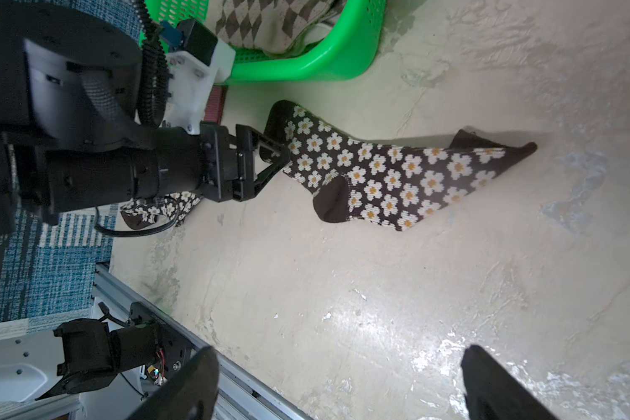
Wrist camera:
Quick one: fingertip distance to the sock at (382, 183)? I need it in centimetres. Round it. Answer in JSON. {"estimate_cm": 21}
